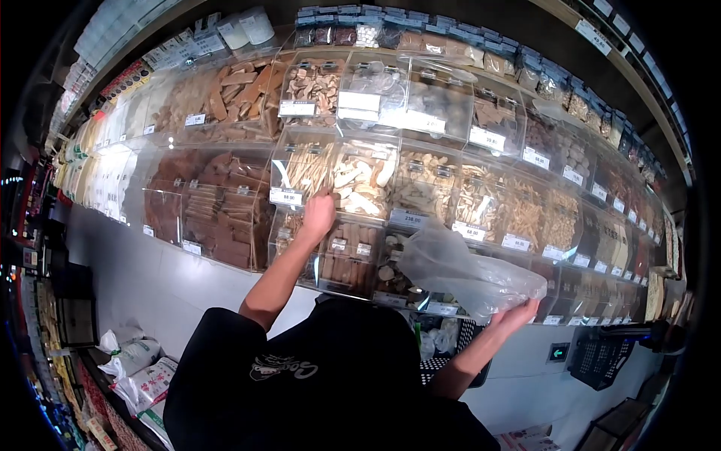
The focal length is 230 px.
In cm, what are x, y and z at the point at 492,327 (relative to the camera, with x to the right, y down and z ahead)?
(28.6, 17.7, 36.9)

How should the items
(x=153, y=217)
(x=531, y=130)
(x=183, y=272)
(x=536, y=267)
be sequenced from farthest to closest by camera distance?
(x=183, y=272) → (x=153, y=217) → (x=536, y=267) → (x=531, y=130)

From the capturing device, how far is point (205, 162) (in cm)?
70.3

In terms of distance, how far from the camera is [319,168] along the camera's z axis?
25.50 inches

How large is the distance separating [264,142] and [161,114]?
581mm

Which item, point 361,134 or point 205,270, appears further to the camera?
point 205,270

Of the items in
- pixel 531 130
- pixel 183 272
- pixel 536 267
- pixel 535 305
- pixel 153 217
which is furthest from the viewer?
pixel 183 272

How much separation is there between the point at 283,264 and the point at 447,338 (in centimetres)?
103.6

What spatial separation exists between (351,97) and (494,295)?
1.780ft

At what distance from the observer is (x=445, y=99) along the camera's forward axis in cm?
47.6

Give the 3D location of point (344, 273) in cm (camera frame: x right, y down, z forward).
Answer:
(-1.2, 10.8, 70.1)

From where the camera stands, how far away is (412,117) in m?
0.50

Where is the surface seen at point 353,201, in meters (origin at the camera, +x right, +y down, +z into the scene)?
(0.014, -0.099, 0.618)

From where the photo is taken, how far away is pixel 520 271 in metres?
0.33

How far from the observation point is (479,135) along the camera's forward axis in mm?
470

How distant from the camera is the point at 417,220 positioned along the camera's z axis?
22.72 inches

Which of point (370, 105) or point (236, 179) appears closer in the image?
point (370, 105)

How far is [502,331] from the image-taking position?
347mm

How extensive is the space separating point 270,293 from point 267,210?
38.4cm

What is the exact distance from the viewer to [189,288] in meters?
1.69

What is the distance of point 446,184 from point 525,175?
0.27m

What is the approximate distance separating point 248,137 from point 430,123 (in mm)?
531
